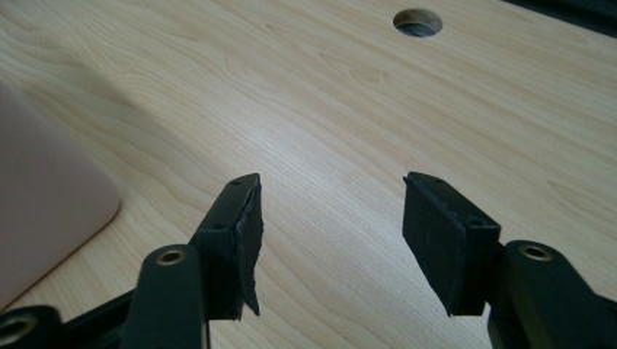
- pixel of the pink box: (45, 197)
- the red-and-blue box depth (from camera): no red-and-blue box in this image
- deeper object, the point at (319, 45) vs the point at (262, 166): the point at (319, 45)
